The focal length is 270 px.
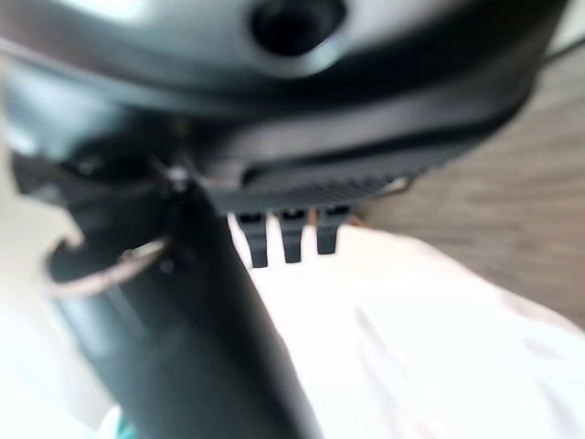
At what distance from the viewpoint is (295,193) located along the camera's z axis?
0.255 ft

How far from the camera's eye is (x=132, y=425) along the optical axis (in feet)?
0.205

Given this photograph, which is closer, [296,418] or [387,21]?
[387,21]

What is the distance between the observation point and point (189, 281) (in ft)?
0.201

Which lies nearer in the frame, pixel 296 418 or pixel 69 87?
pixel 69 87

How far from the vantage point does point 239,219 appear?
11.4 cm

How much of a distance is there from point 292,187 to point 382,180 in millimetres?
24

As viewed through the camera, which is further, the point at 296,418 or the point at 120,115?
the point at 296,418

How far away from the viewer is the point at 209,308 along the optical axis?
63 mm

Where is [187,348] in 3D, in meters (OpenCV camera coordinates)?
(-0.023, 0.026, 0.060)

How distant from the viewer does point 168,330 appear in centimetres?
5.9

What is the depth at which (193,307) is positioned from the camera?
61 millimetres

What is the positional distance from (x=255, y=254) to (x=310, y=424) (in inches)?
2.72

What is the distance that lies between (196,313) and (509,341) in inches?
12.05

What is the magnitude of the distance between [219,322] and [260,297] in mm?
15

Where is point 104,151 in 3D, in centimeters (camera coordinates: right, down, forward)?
(-3.4, -1.4, 5.1)

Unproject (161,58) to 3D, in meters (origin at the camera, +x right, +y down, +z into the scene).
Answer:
(-0.020, -0.026, 0.042)

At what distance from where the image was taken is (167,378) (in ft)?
0.199

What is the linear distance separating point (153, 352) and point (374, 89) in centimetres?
6.8

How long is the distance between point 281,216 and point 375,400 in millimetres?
260

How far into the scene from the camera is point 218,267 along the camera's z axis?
0.214 feet
